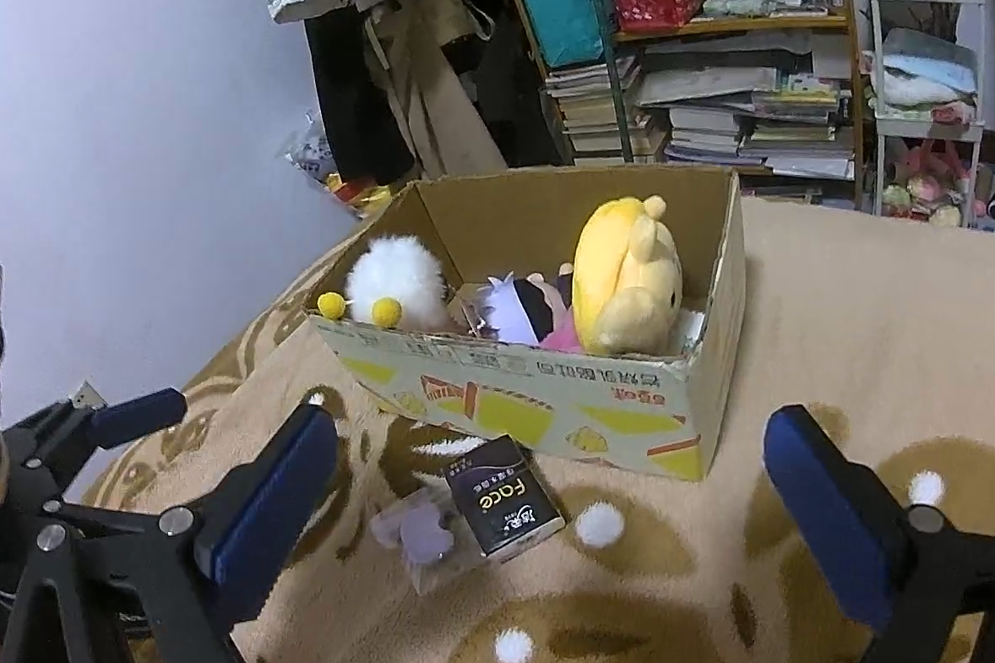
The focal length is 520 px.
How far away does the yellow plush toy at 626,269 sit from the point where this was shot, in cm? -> roughly 21.1 cm
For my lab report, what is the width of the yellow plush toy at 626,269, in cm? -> roughly 4.8 cm
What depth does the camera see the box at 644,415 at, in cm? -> roughly 22.8 cm
